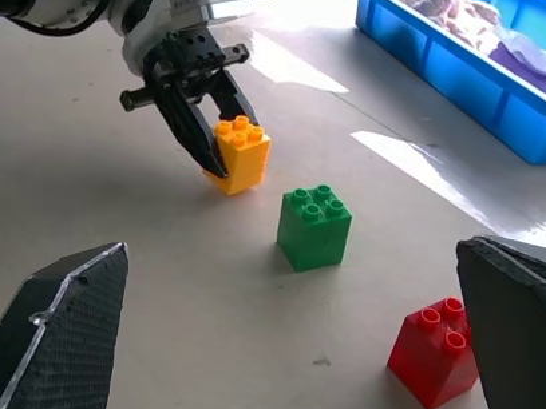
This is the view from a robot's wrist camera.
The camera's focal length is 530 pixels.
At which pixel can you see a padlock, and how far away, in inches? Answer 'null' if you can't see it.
null
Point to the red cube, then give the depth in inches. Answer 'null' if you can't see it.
(434, 352), 9.6 inches
